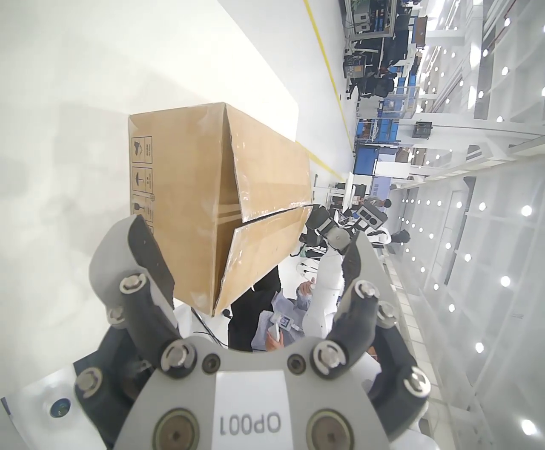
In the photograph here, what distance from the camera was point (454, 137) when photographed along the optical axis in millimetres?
6099

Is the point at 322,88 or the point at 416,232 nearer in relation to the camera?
the point at 322,88

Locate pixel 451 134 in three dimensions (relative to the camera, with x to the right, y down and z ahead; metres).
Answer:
(6.177, -2.795, 6.109)

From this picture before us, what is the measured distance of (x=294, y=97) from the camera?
7.294 ft

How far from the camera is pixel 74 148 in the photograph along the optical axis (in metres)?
0.22

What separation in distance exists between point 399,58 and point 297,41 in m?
3.40

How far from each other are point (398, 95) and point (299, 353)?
7881 mm

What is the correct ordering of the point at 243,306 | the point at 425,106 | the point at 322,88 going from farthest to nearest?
the point at 425,106 → the point at 322,88 → the point at 243,306

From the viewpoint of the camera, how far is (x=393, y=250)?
755.1 cm

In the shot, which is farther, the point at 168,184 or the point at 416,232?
the point at 416,232

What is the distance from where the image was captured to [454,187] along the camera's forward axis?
637.3 centimetres

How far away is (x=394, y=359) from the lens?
0.07m

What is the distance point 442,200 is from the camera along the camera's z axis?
6.66 m

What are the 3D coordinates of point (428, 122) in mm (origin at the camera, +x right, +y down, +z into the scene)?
(5490, -3193, 6248)

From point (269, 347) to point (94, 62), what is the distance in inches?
42.80

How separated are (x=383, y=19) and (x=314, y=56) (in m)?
2.19

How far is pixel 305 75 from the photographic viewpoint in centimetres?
238.2

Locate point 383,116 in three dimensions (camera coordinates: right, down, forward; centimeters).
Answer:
(390.2, -326.7, 618.7)

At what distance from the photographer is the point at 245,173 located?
7.72 inches

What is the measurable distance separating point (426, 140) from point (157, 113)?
28.698 feet

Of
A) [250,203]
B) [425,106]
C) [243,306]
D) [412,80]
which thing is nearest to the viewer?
[250,203]

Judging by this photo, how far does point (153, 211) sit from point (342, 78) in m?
5.12

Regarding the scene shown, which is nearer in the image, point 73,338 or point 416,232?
point 73,338
